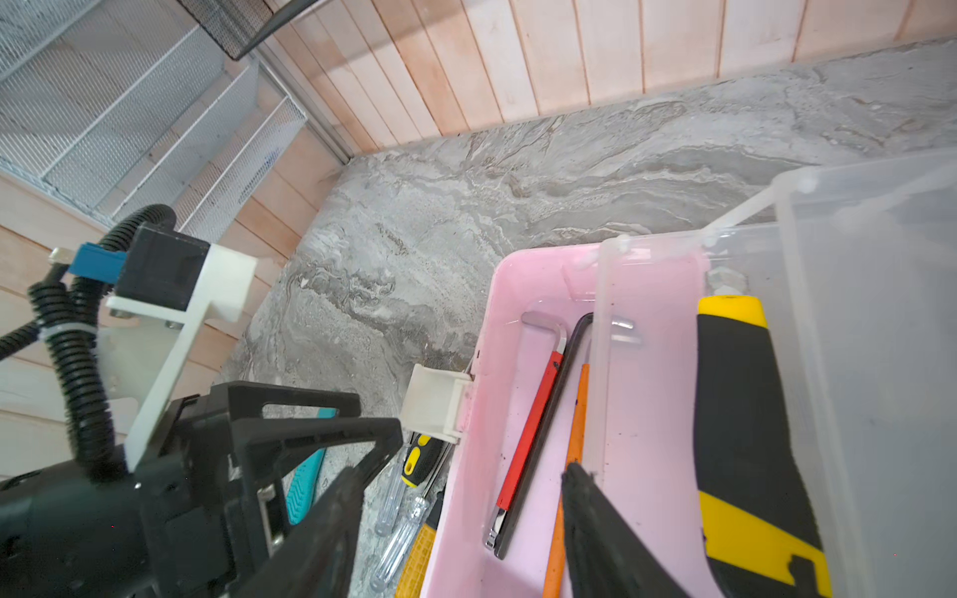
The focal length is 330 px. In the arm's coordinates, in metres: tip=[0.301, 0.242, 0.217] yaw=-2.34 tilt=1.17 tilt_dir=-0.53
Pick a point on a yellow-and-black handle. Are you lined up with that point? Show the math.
Yellow-and-black handle: at (762, 538)
Spot straight below the gripper: (590, 528)
Offset right in the image ≈ 0.082 m
Offset up in the image ≈ -0.011 m
Image right, in the arm's axes = (cos(yaw), sin(yaw)) = (cos(-2.34), sin(-2.34)) = (-0.696, -0.718)
Image up, in the arm's axes = (-sin(yaw), cos(yaw)) = (0.718, -0.696)
Move = offset right * image right + offset up * image up = 0.082 * (-0.696, -0.718) + (-0.011) * (0.718, -0.696) = (-0.065, -0.051) m
New position = tip + move = (0.301, 0.242) + (-0.065, -0.051) = (0.236, 0.191) m
Length of the move = sqrt((-0.065)^2 + (-0.051)^2) = 0.083 m
Lined up (within 0.02 m)? 0.083 >= 0.02, so no
